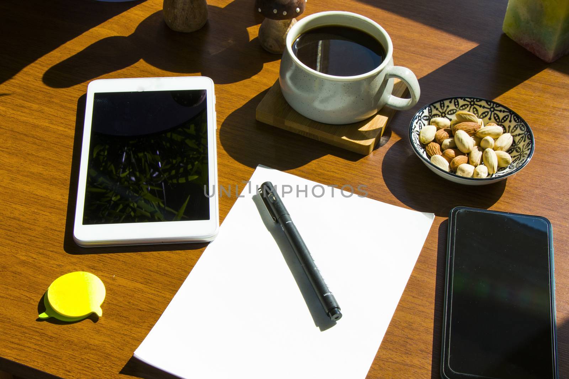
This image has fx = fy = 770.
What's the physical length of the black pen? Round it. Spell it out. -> six inches
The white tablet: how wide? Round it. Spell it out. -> five inches
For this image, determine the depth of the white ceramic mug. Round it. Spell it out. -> twenty-nine inches
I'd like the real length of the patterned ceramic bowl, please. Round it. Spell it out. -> five inches
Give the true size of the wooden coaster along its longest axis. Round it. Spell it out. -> five inches
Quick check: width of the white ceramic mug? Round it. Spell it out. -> five inches
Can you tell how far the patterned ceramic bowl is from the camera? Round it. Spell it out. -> thirty inches
